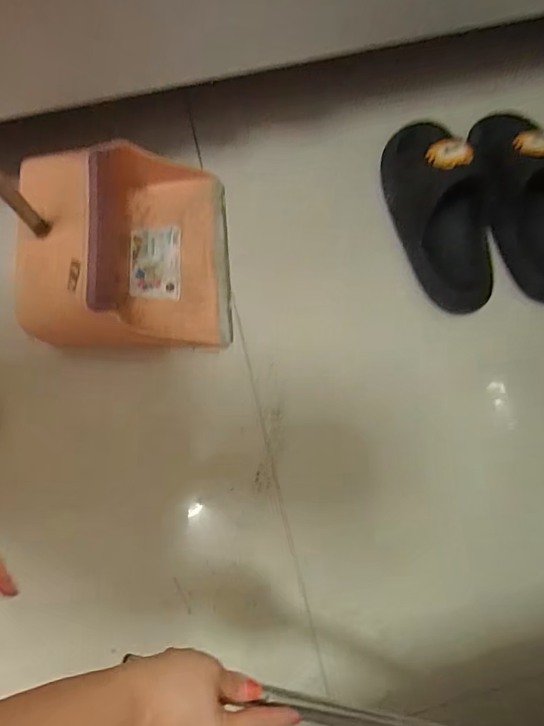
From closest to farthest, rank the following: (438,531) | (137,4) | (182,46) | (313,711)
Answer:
1. (313,711)
2. (137,4)
3. (182,46)
4. (438,531)

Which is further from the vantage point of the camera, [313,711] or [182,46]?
[182,46]

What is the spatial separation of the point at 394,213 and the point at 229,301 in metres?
0.27

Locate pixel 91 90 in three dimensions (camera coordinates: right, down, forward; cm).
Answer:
(-22.5, -34.0, 59.1)

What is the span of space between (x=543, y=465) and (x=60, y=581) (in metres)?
0.64

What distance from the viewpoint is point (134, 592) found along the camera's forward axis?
58.6 cm

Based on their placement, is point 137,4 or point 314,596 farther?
point 314,596

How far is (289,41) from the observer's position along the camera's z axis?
0.60 meters

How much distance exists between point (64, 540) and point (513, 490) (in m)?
0.59

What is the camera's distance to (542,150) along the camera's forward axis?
638mm

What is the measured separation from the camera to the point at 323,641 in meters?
0.57

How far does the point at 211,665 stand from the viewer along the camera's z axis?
0.34m

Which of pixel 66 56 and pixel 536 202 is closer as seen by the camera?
pixel 66 56

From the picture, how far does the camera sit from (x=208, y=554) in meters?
0.60

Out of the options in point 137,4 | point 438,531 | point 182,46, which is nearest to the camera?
point 137,4

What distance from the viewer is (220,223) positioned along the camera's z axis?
27.39 inches

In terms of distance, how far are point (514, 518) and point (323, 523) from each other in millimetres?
249

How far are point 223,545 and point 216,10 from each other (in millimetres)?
619

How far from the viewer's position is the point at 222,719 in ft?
1.09

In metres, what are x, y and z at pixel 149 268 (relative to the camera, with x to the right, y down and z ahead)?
(-0.174, -0.134, 0.671)

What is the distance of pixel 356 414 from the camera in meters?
0.66

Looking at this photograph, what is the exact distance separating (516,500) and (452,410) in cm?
14.0

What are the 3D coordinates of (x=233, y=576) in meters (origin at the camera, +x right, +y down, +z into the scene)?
(-0.048, 0.265, 0.588)
